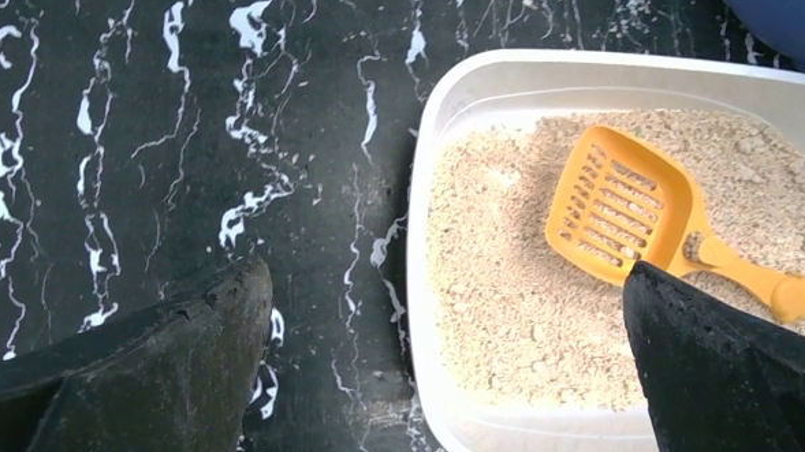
Checking the handle located at 786,292 against the scoop located at 629,215, the one nearer my gripper is the scoop.
